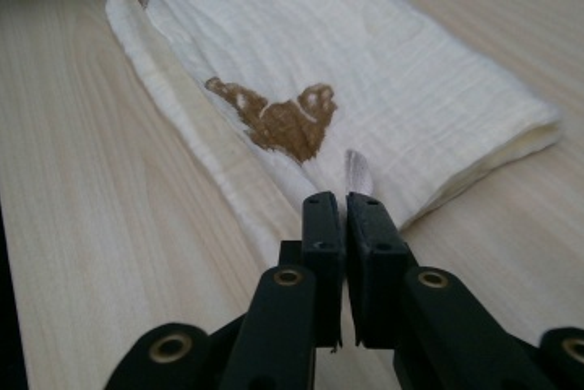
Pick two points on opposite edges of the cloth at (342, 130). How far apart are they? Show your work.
Actual size ≈ 18.0 cm
Edge pixels: (179, 130), (558, 130)
Apparent size = 558 - 179 = 379 px
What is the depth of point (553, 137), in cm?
15.8
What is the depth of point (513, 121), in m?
0.154
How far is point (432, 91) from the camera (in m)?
0.175
